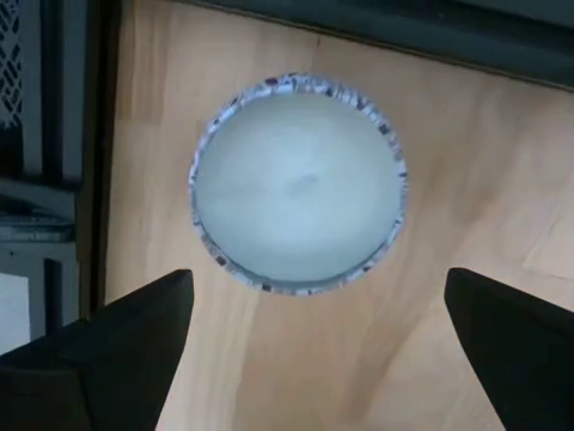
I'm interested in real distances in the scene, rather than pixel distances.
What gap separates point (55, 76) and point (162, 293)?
79 millimetres

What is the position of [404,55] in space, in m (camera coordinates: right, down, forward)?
(0.038, -0.052, 0.126)

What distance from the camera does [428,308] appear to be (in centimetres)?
15.9

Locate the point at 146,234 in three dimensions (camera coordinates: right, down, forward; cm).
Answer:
(-5.6, 0.7, 15.1)

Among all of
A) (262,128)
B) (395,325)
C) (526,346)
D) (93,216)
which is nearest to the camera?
(526,346)

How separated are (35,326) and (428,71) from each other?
171 mm

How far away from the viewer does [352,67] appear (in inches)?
5.05

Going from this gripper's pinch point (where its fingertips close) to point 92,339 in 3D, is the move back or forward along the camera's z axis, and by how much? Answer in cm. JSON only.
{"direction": "back", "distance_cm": 4.5}

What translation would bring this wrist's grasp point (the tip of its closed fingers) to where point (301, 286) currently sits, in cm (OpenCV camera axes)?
(-0.4, 0.3, 0.9)

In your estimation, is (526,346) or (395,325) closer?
(526,346)

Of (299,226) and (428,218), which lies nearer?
(299,226)

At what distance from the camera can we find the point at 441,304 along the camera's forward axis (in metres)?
0.158

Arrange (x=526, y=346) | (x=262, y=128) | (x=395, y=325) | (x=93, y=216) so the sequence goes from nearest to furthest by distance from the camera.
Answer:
(x=526, y=346) → (x=262, y=128) → (x=93, y=216) → (x=395, y=325)

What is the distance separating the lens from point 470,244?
0.148 meters

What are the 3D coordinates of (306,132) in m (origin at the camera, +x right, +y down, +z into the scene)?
(0.005, -0.023, 0.107)

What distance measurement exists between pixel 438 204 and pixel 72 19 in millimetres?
132

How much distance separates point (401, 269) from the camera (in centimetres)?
15.3

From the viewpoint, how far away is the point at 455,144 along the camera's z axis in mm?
136

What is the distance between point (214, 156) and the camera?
11.0 cm

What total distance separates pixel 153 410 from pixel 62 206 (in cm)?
7.5

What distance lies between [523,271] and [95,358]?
15.3 cm

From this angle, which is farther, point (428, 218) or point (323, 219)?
point (428, 218)

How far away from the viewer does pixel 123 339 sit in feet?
0.224

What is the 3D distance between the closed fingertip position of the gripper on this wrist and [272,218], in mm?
24

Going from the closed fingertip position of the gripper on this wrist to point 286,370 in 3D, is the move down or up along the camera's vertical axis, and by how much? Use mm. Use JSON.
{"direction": "down", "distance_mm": 51}

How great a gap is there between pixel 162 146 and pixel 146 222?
31mm

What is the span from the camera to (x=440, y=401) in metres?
0.176
